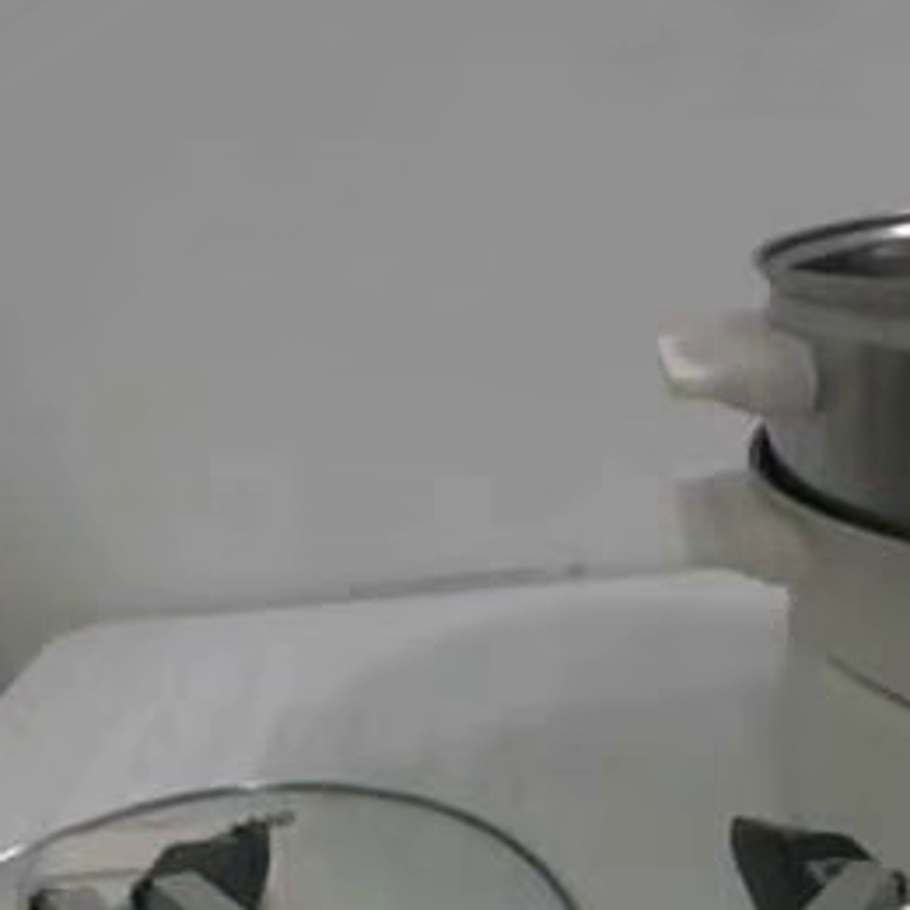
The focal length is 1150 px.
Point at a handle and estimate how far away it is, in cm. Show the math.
Location: (733, 362)
Endpoints: (663, 364), (813, 364)
Size in the image = 813 − 663 = 150 px
Actual size ≈ 4.8 cm
Distance = focal length × actual size ÷ size in the image = 1150 × 4.8 ÷ 150 = 36.8 cm
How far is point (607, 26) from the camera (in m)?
0.626
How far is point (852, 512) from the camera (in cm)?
35.0
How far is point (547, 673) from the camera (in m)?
0.612
